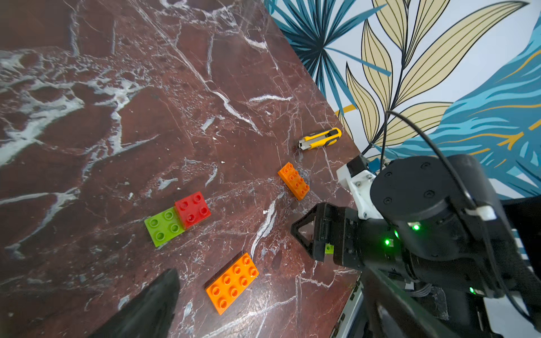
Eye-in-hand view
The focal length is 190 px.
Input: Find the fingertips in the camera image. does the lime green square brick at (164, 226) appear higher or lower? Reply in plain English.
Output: In the camera image, the lime green square brick at (164, 226) appears higher than the fingertips.
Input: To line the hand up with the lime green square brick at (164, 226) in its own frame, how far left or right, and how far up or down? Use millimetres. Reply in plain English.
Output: In the gripper's own frame, pointing the fingers straight at the lime green square brick at (164, 226) calls for a shift of 123 mm left and 68 mm down.
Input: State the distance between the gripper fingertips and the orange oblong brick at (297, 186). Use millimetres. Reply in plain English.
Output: Distance from the fingertips to the orange oblong brick at (297, 186): 256 mm.
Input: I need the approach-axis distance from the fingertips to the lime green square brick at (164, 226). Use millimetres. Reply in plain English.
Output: Along the gripper's pointing direction, the lime green square brick at (164, 226) lies ahead of the fingertips by 107 mm.
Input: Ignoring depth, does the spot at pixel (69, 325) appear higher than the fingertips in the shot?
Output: No.
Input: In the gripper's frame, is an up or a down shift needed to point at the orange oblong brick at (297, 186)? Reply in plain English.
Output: In gripper coordinates, pointing straight at the orange oblong brick at (297, 186) requires the gripper to move down.
